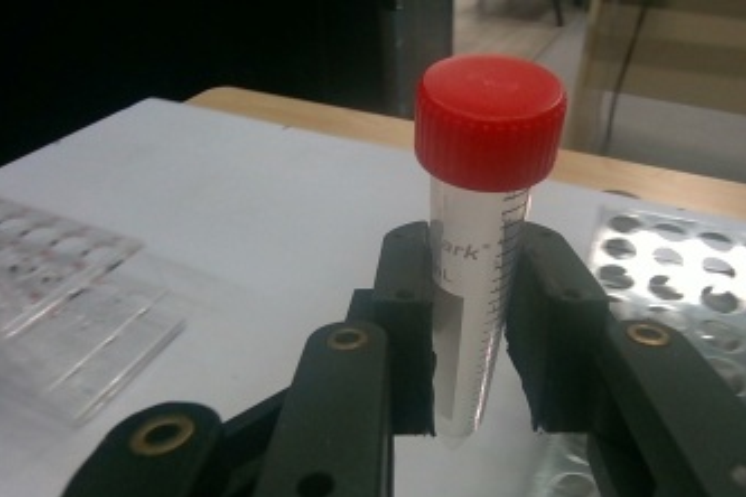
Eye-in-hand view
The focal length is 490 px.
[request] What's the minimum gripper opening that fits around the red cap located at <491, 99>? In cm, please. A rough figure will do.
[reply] 2cm
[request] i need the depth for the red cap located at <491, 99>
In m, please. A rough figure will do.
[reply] 0.06m, roughly.
